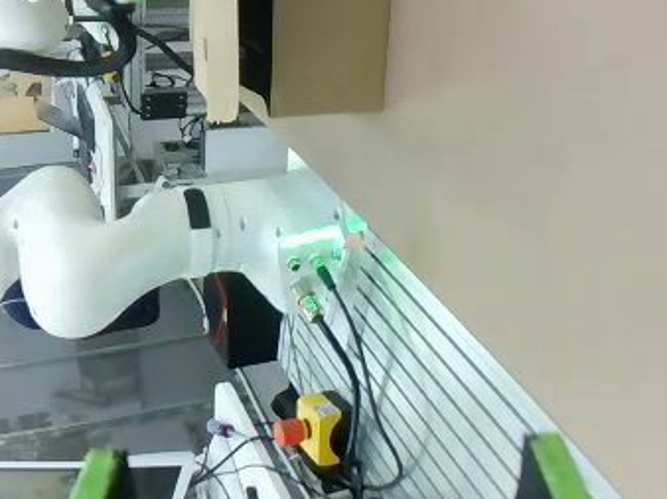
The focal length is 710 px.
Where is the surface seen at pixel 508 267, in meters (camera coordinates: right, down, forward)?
(0.100, 0.010, 0.399)

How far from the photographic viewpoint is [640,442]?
1.039ft

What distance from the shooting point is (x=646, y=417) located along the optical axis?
312 mm

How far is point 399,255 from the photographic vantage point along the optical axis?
19.95 inches

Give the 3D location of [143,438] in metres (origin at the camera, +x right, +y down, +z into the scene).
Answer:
(-1.020, 1.021, 3.651)

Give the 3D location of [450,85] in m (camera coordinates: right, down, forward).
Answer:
(0.072, -0.100, 0.424)

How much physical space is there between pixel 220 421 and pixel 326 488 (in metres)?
0.274

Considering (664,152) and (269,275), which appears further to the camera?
(269,275)

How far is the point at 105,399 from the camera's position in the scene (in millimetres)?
3787

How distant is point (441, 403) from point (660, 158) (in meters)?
0.492

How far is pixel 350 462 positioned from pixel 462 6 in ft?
2.216

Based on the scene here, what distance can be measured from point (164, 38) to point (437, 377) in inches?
76.76

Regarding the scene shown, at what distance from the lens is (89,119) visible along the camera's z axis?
2.715 m

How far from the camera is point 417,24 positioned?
0.446 m

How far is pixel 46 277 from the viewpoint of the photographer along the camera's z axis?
0.712m

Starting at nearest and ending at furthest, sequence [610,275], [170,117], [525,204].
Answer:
[610,275] < [525,204] < [170,117]

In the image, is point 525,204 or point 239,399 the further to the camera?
point 239,399

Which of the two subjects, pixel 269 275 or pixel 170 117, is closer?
pixel 269 275

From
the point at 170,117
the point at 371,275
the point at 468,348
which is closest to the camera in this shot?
the point at 468,348

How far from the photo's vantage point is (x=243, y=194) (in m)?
0.852

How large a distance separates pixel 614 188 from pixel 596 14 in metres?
0.082

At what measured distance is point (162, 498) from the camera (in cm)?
99.8

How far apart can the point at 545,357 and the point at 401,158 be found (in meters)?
0.177
